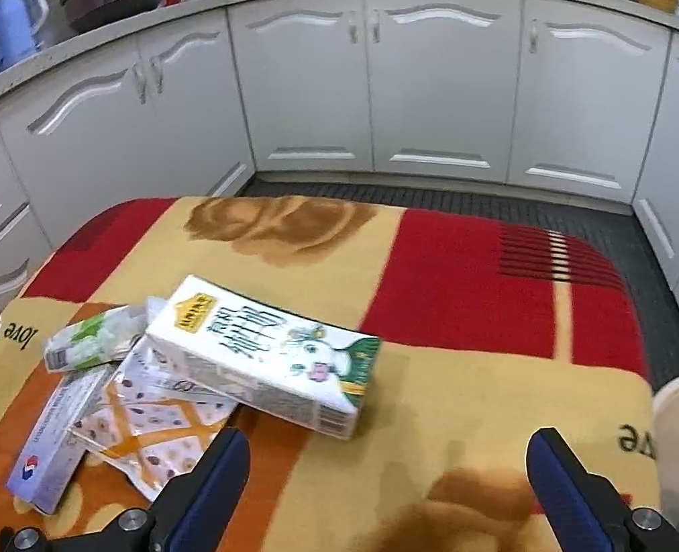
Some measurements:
1. depth of the patterned snack wrapper at pixel (157, 419)
(in centimeters) Roughly is fine. Return JSON.
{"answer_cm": 19}
2. How far away does the green-and-white packet at pixel (93, 339) sit from the point where this was shot (centimeters)? Roughly is fine. Return JSON.
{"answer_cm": 24}
3. Of the two, the spot at (463, 530) and the dark floor mat at pixel (580, 225), which one is farther back? Return JSON.
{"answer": "dark floor mat at pixel (580, 225)"}
4. Which one is closer to the lens, the spot at (351, 360) or the spot at (419, 230), in this image? Return JSON.
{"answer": "spot at (351, 360)"}
